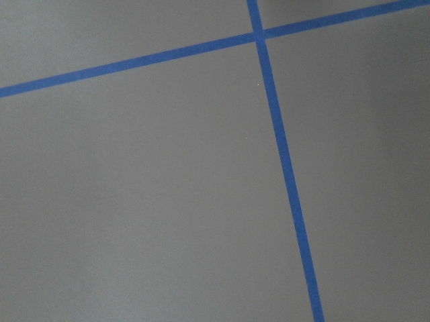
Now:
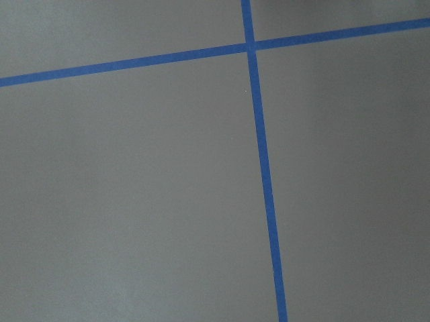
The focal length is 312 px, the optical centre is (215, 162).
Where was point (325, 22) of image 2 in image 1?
[339, 2]
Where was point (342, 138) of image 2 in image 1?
[370, 128]
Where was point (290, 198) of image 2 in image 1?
[318, 201]
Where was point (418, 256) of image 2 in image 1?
out of view
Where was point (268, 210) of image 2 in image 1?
[294, 216]
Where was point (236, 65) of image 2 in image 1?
[245, 57]
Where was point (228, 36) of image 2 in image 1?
[233, 26]
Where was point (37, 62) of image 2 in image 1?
[24, 71]
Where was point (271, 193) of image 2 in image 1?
[296, 196]
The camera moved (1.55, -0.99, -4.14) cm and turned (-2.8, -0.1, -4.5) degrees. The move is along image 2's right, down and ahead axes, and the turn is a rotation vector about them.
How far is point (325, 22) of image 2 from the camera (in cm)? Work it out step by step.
In image 1: (339, 2)
Lens distortion: small
Corrected for the turn = (339, 2) rotated by (2.8, 0.1, 4.5) degrees = (356, -7)
Parallax in x = 356 - 325 = 31 px
Pixels from centre = 356 - 215 = 141 px
Depth = (focal length × move right - pixels from centre × move ahead) / parallax = (312 × 1.55 - 141 × (-4.14)) / 31 = (483.6 - (-583.74)) / 31 = 1067.34 / 31 = 34.4 cm
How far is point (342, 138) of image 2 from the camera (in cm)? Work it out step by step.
In image 1: (370, 128)
Lens distortion: small
Corrected for the turn = (370, 128) rotated by (2.8, 0.1, 4.5) degrees = (374, 125)
Parallax in x = 374 - 342 = 32 px
Pixels from centre = 374 - 215 = 159 px
Depth = (focal length × move right - pixels from centre × move ahead) / parallax = (312 × 1.55 - 159 × (-4.14)) / 32 = (483.6 - (-658.26)) / 32 = 1141.86 / 32 = 35.7 cm
